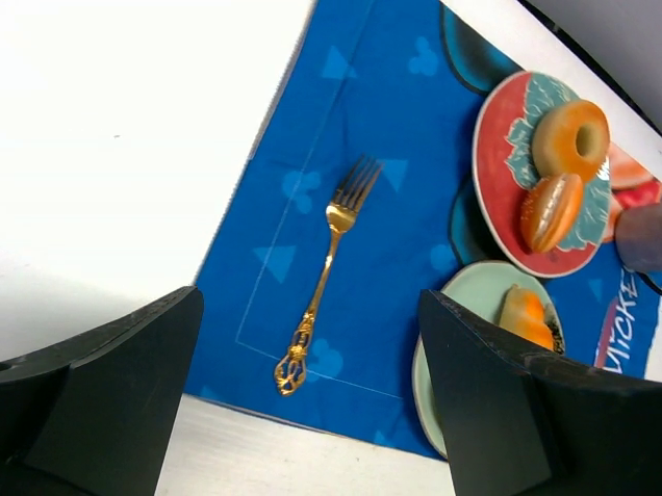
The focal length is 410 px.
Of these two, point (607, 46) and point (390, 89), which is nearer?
point (390, 89)

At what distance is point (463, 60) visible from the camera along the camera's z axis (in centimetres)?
40.6

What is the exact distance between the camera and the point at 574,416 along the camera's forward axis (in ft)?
0.194

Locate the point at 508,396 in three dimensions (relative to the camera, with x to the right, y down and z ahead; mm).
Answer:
(35, 29, 80)

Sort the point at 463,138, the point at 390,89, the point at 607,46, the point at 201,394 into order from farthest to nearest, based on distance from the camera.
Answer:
the point at 607,46 > the point at 463,138 > the point at 390,89 > the point at 201,394

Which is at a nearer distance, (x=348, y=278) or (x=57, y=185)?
(x=57, y=185)

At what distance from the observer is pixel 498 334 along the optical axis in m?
0.101

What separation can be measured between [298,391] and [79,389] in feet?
0.866

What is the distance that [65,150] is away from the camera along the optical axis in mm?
261

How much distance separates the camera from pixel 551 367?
7.8 centimetres

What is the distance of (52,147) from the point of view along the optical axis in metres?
0.258

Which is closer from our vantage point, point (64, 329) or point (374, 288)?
point (64, 329)

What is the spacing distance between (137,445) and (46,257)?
21.0cm

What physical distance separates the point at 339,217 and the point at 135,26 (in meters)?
0.204

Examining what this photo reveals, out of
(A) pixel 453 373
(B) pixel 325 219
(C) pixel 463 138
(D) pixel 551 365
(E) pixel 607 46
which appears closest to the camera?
(D) pixel 551 365

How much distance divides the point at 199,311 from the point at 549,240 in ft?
1.173

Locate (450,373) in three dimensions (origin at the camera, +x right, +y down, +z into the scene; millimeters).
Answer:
(34, 36, 116)

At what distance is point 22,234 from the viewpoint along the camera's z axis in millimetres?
249

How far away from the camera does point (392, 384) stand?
1.186 ft

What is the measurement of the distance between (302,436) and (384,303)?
0.129 meters

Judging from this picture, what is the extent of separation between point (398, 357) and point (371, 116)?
0.214 m

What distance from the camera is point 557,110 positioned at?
0.429 m

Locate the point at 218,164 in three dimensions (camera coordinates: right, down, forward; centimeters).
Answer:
(-8.4, -6.2, 30.3)
